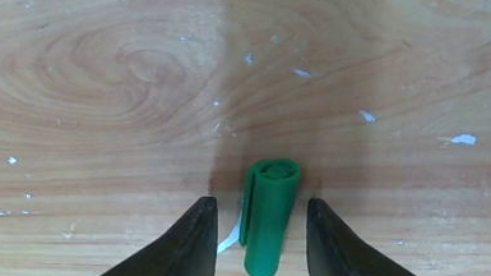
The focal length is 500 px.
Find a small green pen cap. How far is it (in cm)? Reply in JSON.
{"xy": [273, 179], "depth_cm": 13.5}
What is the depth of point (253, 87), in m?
0.13
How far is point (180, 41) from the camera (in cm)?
12.5
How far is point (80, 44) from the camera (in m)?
0.13
